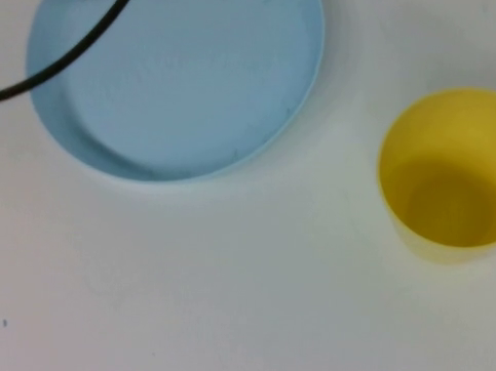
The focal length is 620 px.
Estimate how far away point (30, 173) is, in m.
0.41
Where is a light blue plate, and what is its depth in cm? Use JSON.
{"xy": [175, 69], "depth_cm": 41.4}
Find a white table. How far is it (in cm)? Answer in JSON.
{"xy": [205, 319], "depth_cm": 37.4}
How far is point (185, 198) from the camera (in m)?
0.39
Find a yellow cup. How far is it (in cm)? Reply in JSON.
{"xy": [464, 171], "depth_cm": 35.9}
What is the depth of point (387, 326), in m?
0.36
